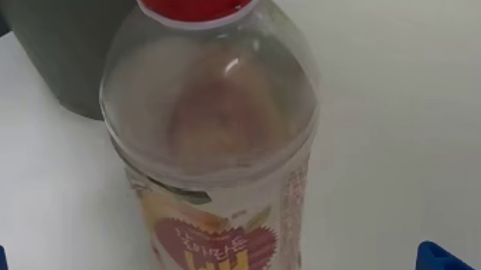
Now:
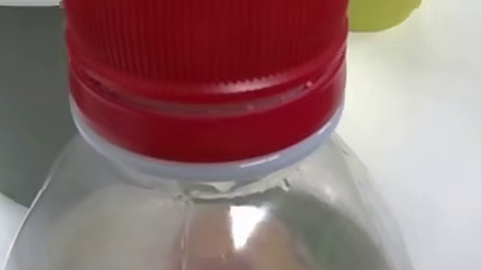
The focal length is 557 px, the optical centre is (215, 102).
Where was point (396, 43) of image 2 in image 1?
out of view
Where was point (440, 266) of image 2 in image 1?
out of view
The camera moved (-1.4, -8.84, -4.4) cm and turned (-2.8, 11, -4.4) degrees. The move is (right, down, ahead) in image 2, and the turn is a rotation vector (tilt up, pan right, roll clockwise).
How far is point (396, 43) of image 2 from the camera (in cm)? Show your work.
Match in image 1: out of view, so can't triangulate
Estimated depth ~ 52.6 cm
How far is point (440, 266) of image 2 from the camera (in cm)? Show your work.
Match in image 1: out of view, so can't triangulate
Estimated depth ~ 39.4 cm
